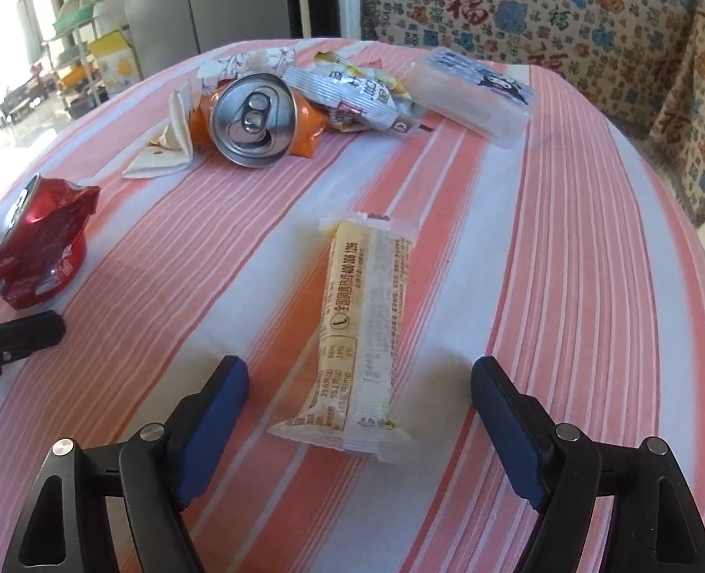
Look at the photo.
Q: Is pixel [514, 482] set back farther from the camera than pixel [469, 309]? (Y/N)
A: N
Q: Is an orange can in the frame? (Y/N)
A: Y
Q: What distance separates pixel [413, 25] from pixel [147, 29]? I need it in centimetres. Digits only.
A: 103.9
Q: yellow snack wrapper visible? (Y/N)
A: Y
